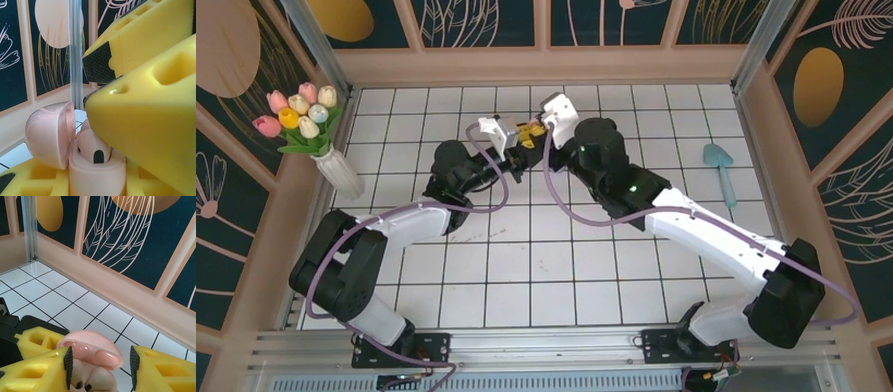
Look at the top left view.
Need the pale pink earbud @ (x=94, y=147)'s length. Answer in mm.
Answer: 13 mm
Can you tell how far the pale pink charging case @ (x=97, y=174) is from the camera, in mm?
Answer: 54 mm
What's the depth to the metal post @ (x=74, y=43), in mm?
Answer: 776 mm
Distance of the pale pink earbud @ (x=94, y=147) from the lens, in mm?
Answer: 61 mm
